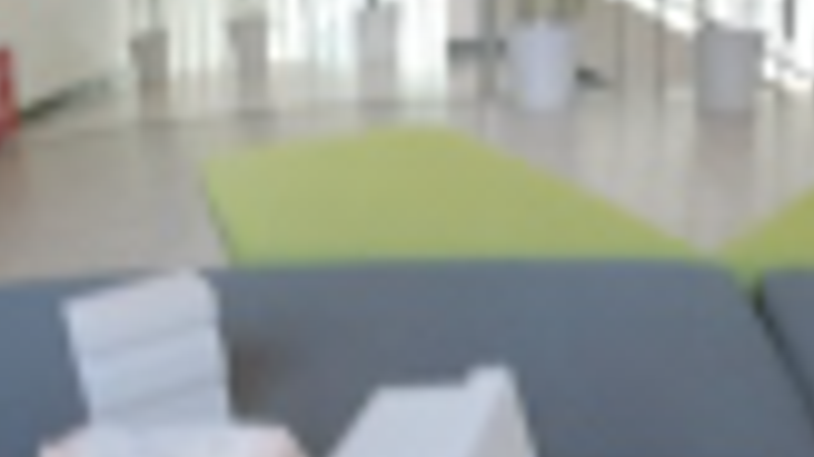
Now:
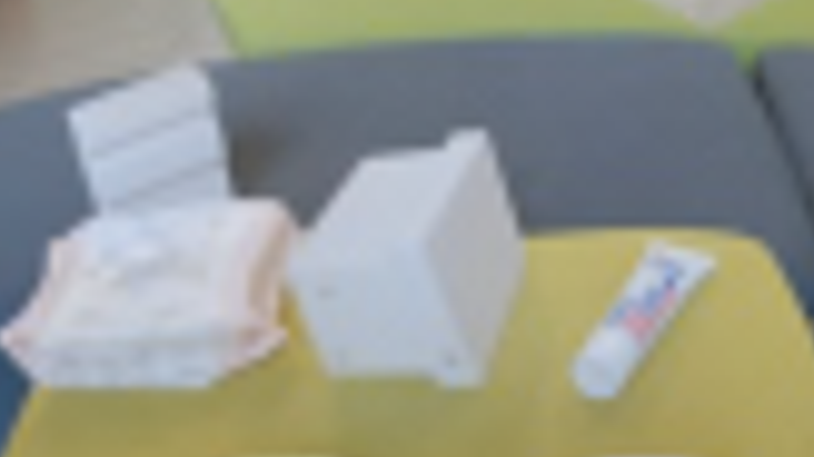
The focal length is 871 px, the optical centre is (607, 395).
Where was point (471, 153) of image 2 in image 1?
[494, 393]
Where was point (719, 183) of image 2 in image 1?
[732, 416]
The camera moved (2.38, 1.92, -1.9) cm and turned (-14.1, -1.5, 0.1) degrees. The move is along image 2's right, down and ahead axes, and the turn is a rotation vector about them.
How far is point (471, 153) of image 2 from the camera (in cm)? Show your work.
Same point in image 1: (494, 393)
Lens distortion: too large to triangulate
Estimated depth ≈ 40.2 cm
